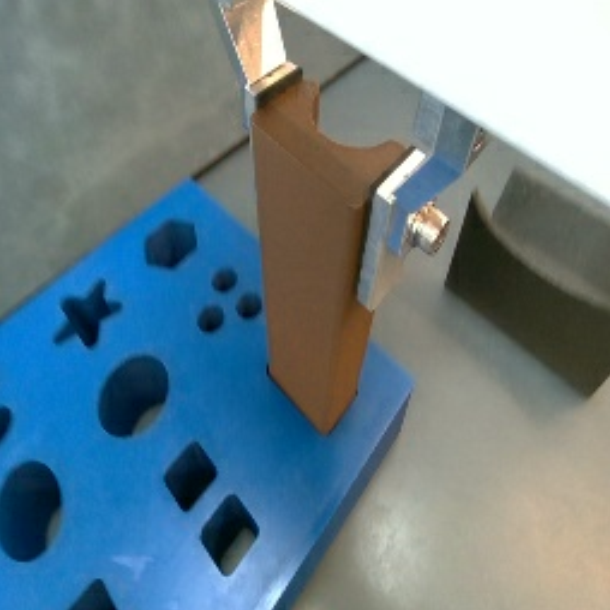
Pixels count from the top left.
Prompt: What's the camera's distance to the spot at pixel [109, 210]? Report lengths in centimeters.
Response: 35.4 cm, roughly.

Prompt: What depth does the camera see the spot at pixel [190, 493] at? Report lengths in centimeters.
Response: It's 23.3 cm away.

Prompt: Tell me the distance from the camera to the spot at pixel [298, 73]. Report lengths in centimeters.
Response: Maybe 14.0 cm.

Prompt: Of the spot at pixel [457, 469] and the spot at pixel [517, 152], which has the smaller depth?
Response: I'd say the spot at pixel [457, 469].

Prompt: Less than 30 cm from the camera: is that where the spot at pixel [114, 469] is? Reply YES or NO.
Response: YES

Prompt: Checking: how far is the spot at pixel [128, 390] from my camera right now? Report lengths in centimeters.
Response: The depth is 25.0 cm.

